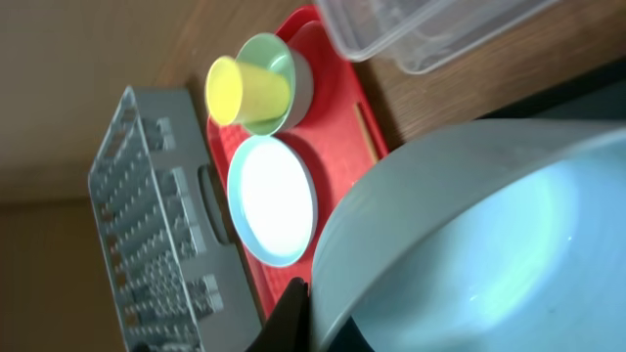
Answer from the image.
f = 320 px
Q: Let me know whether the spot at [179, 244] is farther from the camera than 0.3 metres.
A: Yes
